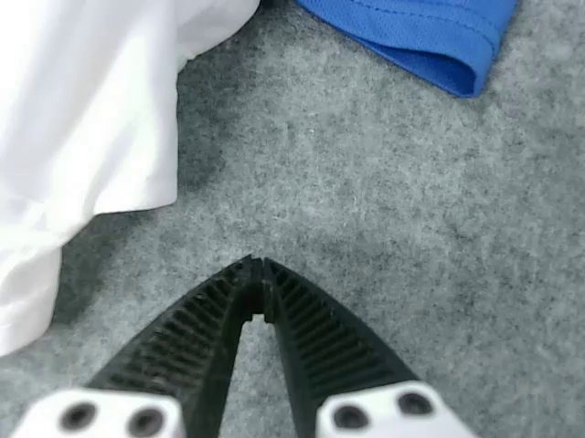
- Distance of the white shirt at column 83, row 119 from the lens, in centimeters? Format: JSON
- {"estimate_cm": 12.4}
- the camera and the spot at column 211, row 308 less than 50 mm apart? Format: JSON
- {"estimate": false}
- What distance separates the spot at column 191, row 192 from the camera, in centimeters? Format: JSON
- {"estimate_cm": 14.5}
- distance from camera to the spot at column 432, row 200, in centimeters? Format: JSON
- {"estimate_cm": 14.3}
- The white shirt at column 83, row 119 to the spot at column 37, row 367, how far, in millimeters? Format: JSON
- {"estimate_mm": 85}
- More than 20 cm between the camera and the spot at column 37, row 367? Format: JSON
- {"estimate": false}
